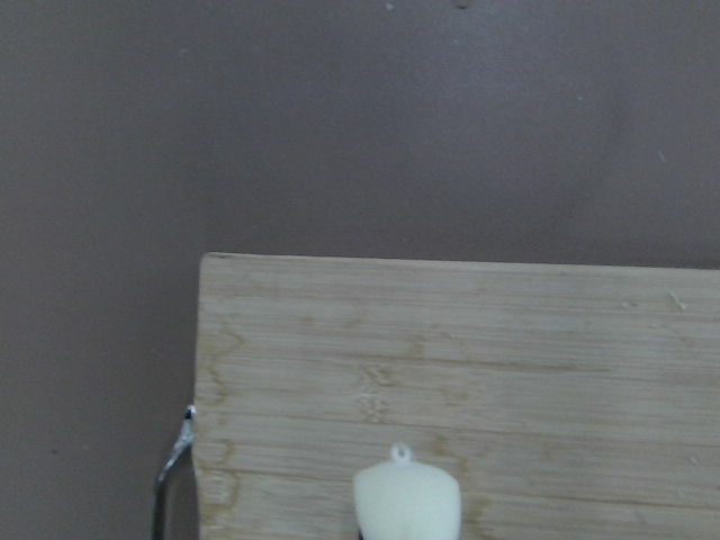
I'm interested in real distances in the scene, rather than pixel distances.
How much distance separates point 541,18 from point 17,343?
27.6 centimetres

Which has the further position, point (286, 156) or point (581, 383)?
point (286, 156)

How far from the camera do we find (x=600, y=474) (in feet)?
0.640

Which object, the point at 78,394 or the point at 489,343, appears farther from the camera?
the point at 78,394

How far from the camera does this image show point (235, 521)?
0.206 meters

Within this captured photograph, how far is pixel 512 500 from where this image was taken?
19.7 cm

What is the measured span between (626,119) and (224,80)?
0.177 metres

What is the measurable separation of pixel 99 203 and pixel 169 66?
0.070 meters

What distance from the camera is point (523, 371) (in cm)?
20.0

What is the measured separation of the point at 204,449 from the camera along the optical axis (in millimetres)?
209

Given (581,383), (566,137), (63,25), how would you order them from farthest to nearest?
(63,25)
(566,137)
(581,383)

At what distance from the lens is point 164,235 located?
234mm

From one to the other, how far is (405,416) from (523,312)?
61 millimetres

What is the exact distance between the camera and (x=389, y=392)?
0.204 metres

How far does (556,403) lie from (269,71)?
0.186m

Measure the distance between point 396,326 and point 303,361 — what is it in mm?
40

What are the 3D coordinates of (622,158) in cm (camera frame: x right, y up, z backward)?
(11.0, 4.6, -21.9)

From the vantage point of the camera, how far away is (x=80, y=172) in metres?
0.240

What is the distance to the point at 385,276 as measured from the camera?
0.207m

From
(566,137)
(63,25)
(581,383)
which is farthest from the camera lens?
(63,25)

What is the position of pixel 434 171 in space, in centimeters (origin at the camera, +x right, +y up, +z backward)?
(3.2, 4.2, -22.5)

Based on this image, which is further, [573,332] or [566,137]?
[566,137]

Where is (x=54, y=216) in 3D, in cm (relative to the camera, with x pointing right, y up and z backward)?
(-14.2, 2.4, -24.0)
